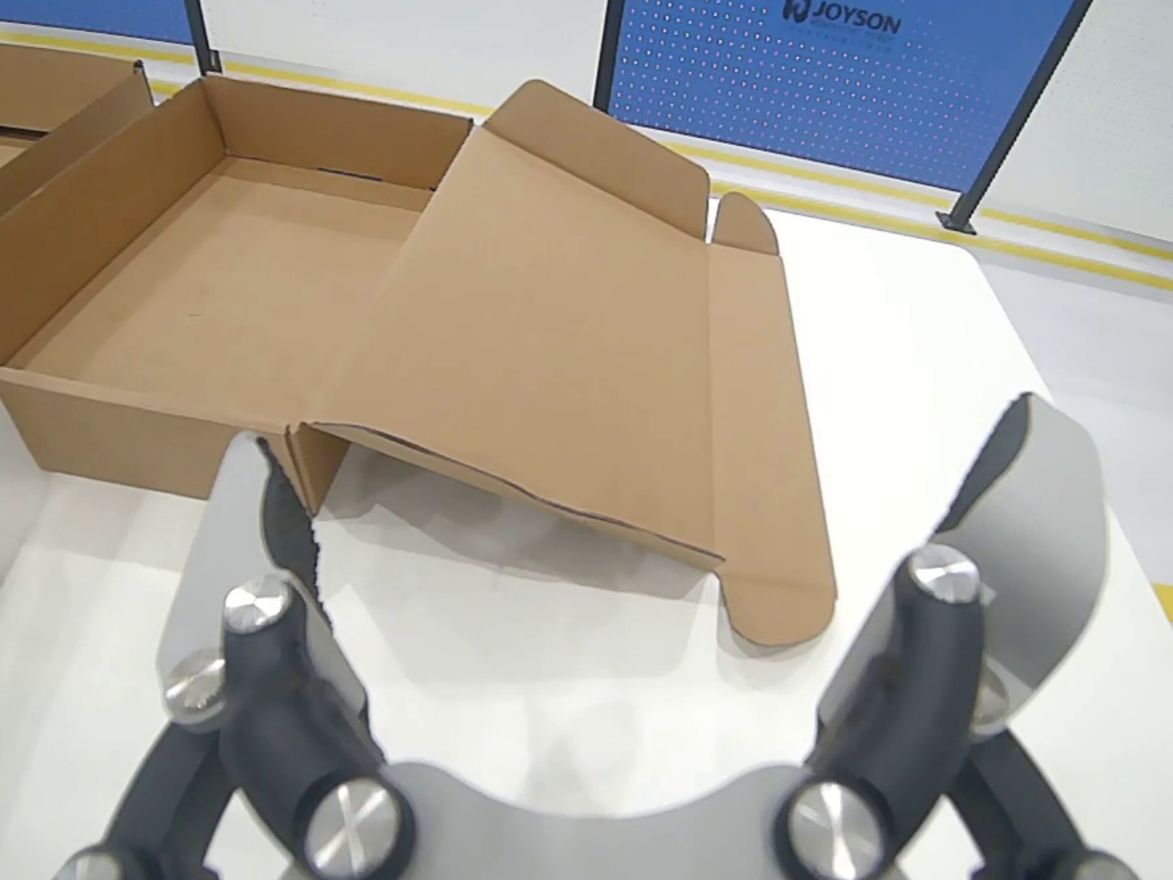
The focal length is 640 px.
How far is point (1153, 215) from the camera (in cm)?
238.2
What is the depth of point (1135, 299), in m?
2.189
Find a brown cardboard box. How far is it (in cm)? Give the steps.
Pixel: (540, 331)
Endpoints: (18, 207), (802, 400)
Apparent size = √((802 − 18)² + (400 − 207)²) = 807 px
Actual size ≈ 47.9 cm
Depth = focal length × actual size ÷ apparent size = 640 × 47.9 ÷ 807 = 38.0 cm
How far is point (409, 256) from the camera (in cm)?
34.9
